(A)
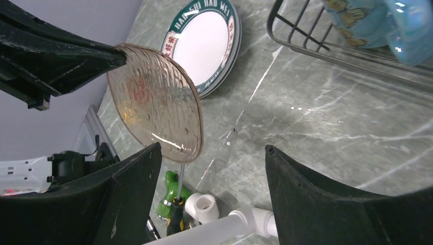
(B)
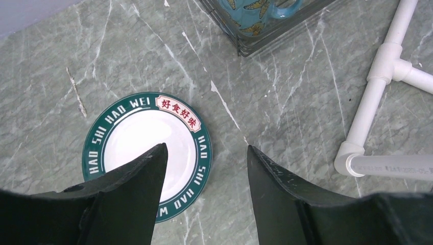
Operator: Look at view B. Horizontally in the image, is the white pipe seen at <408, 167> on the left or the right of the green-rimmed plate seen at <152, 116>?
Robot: right
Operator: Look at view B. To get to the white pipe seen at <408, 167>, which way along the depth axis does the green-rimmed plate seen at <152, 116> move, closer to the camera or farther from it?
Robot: closer
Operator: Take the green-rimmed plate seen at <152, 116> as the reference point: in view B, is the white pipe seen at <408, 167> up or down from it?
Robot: down
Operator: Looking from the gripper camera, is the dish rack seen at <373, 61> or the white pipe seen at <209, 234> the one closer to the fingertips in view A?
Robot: white pipe
